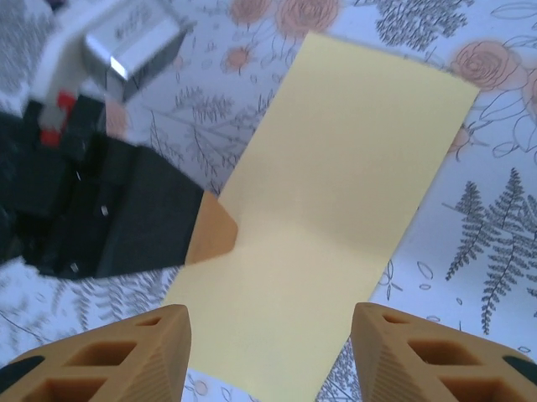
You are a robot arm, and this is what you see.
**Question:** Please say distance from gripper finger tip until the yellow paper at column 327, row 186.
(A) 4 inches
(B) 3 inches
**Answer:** A

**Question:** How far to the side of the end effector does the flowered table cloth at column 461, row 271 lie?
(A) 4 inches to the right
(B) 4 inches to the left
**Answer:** A

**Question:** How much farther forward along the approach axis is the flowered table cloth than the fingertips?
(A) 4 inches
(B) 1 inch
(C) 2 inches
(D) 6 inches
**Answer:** C

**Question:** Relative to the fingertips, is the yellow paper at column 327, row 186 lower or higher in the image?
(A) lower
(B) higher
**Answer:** B

